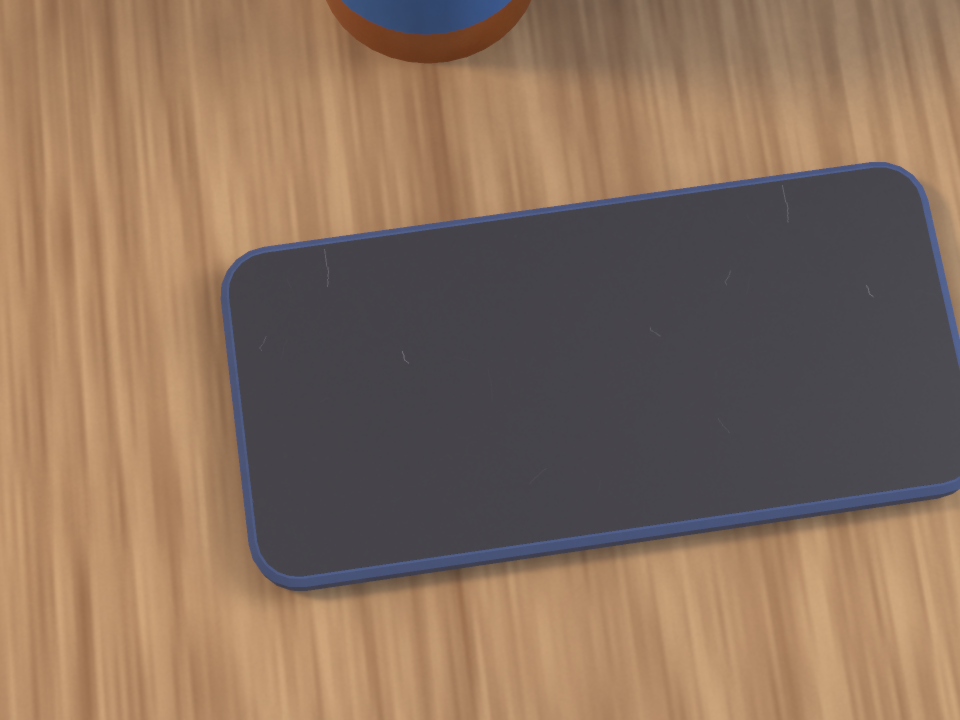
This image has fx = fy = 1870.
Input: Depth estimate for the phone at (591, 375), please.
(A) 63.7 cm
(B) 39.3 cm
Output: B
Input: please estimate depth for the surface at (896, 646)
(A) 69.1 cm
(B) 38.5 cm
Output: B
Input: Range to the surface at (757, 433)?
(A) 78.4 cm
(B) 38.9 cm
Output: B
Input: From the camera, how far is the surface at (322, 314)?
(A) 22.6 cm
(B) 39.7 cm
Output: B
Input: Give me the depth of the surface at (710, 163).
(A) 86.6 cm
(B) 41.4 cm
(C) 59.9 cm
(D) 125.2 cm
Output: B
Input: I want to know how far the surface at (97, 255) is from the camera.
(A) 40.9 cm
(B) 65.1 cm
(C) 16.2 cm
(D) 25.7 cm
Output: A
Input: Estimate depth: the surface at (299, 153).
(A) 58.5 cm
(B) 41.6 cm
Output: B
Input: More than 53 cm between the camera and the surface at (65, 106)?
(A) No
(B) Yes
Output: A
